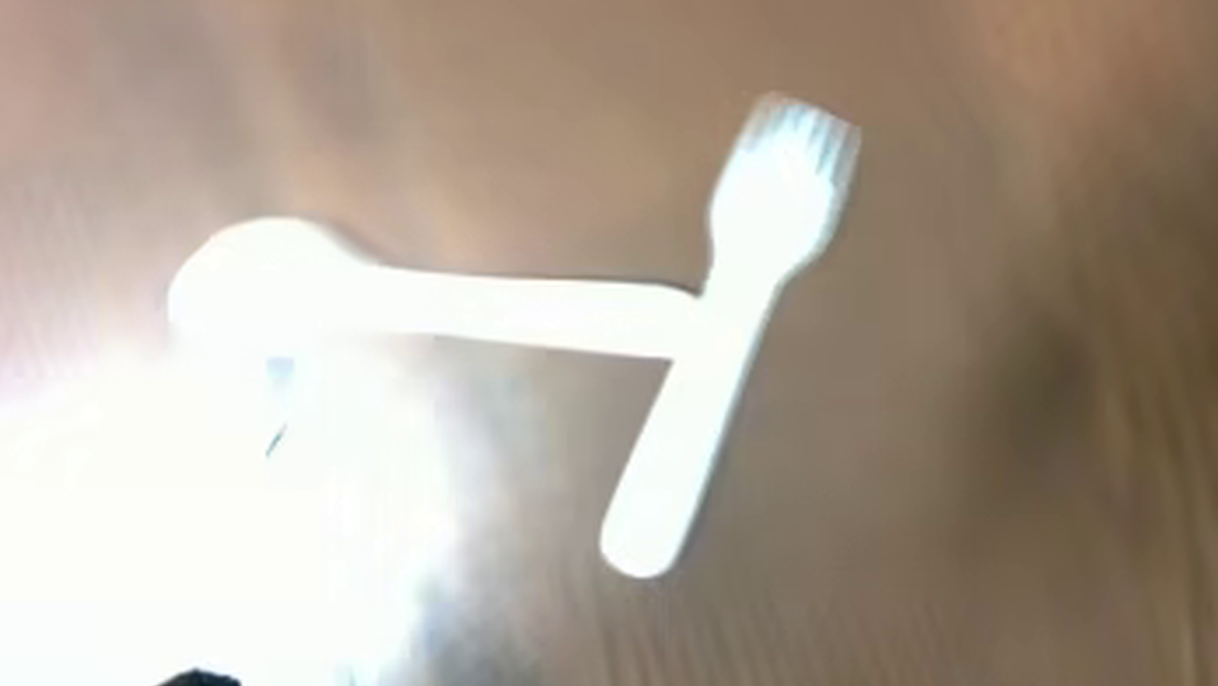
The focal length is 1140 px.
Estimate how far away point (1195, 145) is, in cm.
38.7
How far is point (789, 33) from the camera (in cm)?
37.3
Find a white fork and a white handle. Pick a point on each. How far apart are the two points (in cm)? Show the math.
White fork: pixel (782, 190), depth ≈ 36.8 cm
White handle: pixel (680, 442), depth ≈ 36.5 cm
Offset across the image ≈ 8.7 cm
Depth offset = 36.8 − 36.5 = 0.3 cm
Total distance = √(offset across the image² + depth offset²) = √(8.7² + 0.3²) = 8.7 cm
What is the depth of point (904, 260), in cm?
37.6
